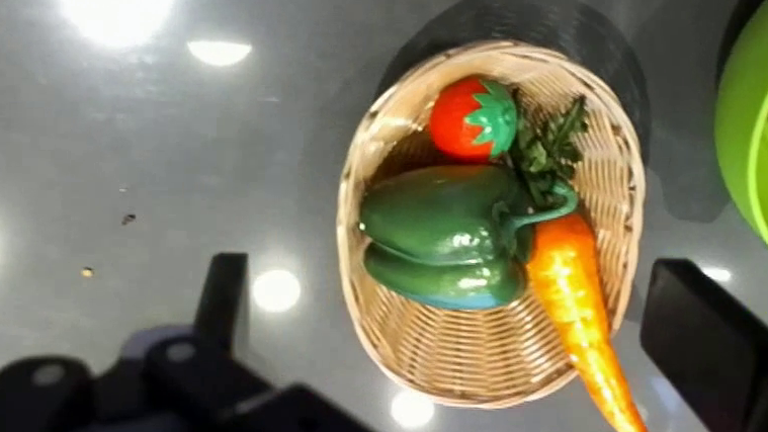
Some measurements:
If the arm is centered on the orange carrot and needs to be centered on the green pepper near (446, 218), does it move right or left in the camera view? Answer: Left
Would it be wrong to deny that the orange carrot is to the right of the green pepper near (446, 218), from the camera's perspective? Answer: Yes
